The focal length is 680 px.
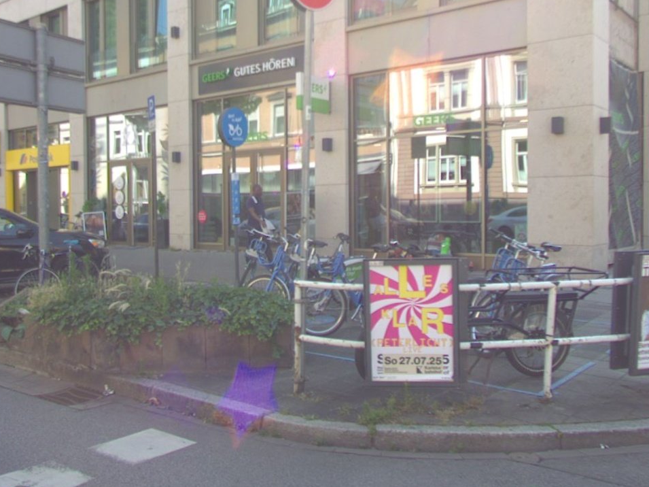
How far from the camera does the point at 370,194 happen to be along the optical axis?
1749 centimetres

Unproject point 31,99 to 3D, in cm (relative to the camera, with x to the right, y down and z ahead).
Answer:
(-424, -202, 934)

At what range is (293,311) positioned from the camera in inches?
254

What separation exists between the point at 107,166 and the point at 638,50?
14.4m

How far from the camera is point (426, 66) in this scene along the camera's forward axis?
45.8 ft

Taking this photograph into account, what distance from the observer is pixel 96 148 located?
20638 millimetres

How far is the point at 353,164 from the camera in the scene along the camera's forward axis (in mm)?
15080

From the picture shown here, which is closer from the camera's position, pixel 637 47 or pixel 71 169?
pixel 637 47

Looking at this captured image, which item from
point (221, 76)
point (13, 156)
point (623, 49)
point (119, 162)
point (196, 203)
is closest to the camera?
point (623, 49)

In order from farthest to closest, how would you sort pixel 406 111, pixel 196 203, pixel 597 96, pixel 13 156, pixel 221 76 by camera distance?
pixel 406 111, pixel 13 156, pixel 196 203, pixel 221 76, pixel 597 96

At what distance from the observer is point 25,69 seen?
9293 mm

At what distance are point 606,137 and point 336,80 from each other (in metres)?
5.53

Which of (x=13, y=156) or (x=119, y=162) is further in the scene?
(x=13, y=156)

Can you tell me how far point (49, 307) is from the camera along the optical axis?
6.56m

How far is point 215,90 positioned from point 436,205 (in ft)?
80.9

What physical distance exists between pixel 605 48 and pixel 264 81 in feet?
24.3

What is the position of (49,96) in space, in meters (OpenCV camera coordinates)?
(-4.11, -2.13, 9.66)

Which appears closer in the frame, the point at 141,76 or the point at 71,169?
the point at 141,76

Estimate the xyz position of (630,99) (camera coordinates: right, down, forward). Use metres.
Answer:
(6.47, -3.00, 15.14)

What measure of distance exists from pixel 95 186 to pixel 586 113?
573 inches

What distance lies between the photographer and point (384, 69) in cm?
1448

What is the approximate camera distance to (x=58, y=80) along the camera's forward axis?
386 inches

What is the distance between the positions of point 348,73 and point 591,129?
5.24 metres
